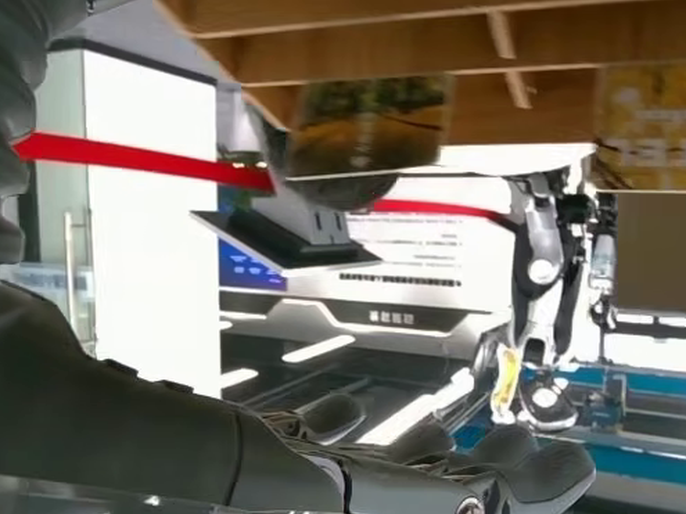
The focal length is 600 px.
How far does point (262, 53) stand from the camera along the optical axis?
0.244 metres

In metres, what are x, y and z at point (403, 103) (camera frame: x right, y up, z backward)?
(0.022, 0.055, -0.216)

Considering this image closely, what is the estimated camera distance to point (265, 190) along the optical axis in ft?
5.310

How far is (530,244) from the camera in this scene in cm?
198.9

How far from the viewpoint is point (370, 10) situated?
0.196 meters

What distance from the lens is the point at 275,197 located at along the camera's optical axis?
1.570 m

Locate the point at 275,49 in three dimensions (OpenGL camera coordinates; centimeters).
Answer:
(-2.5, 8.0, -24.2)

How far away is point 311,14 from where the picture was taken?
8.18 inches

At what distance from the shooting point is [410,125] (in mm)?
212

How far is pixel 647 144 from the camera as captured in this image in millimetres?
181

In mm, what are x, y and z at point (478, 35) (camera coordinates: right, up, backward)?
(48, 77, -207)

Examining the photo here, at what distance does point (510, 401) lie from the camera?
2.246 metres
